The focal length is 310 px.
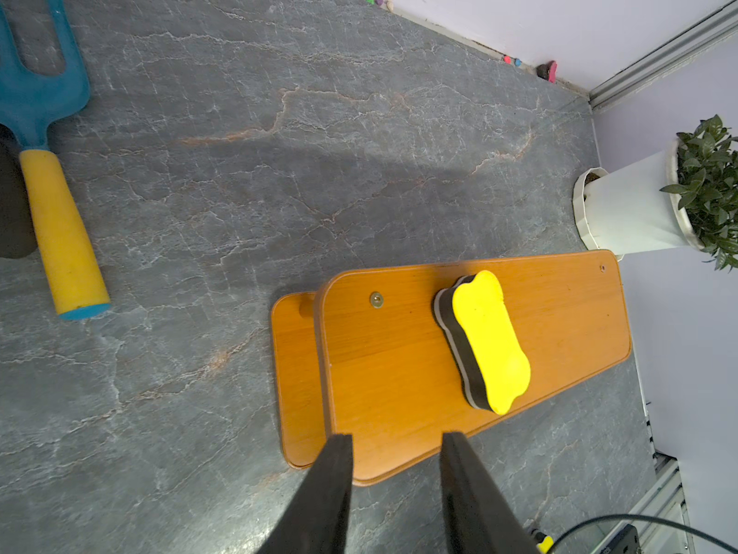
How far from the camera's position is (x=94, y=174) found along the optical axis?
0.767ft

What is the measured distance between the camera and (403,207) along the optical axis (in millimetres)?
351

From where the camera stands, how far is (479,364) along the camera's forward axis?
162 millimetres

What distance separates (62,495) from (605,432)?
63.6 cm

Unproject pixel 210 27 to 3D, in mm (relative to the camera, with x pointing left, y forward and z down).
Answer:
(139, 282, -205)

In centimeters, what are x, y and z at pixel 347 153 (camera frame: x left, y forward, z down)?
(2.1, 32.8, -12.1)

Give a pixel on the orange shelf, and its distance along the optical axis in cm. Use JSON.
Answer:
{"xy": [377, 384], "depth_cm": 15.4}

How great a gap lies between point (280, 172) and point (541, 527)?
0.501 metres

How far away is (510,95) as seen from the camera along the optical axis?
473 mm

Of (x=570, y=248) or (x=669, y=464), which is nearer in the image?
(x=570, y=248)

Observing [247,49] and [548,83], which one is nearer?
[247,49]

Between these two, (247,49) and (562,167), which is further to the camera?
(562,167)

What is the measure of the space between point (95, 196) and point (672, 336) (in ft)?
2.795

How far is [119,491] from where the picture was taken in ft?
0.717

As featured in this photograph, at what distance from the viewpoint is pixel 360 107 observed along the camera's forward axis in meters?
0.342

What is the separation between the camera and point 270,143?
29.2 cm

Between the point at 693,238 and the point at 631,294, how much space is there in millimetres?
244

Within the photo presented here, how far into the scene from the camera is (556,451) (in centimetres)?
41.6
